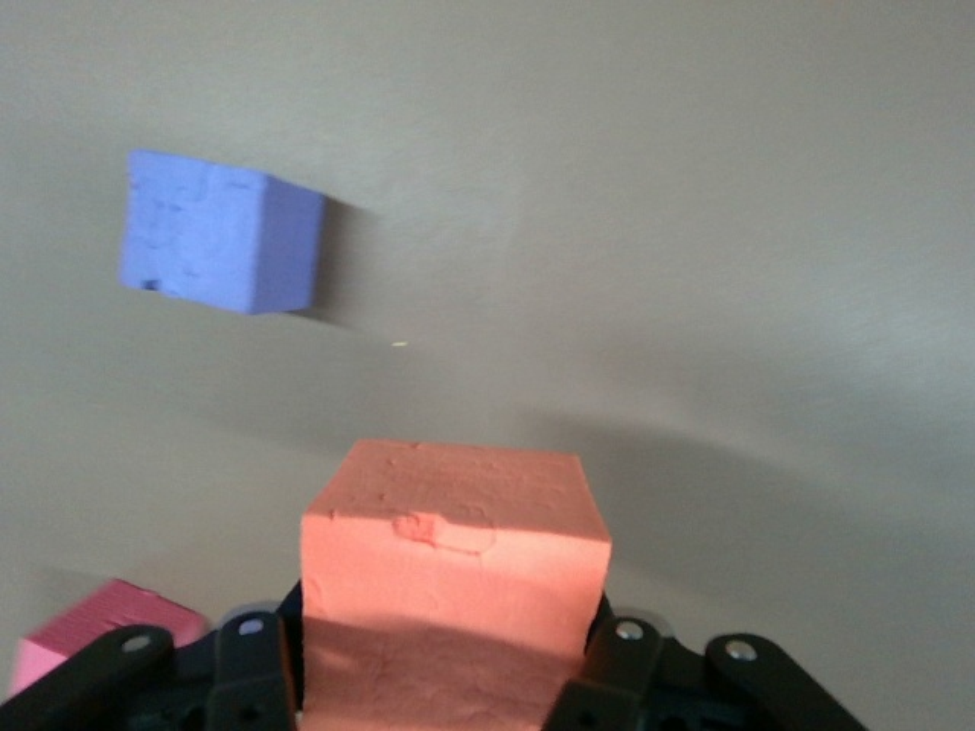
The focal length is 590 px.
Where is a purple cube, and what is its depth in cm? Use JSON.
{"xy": [220, 230], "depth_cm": 24.2}
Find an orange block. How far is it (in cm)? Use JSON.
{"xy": [450, 571], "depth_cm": 12.0}
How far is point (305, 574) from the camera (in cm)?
11.9
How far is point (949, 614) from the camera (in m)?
0.282
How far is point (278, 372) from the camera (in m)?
0.311
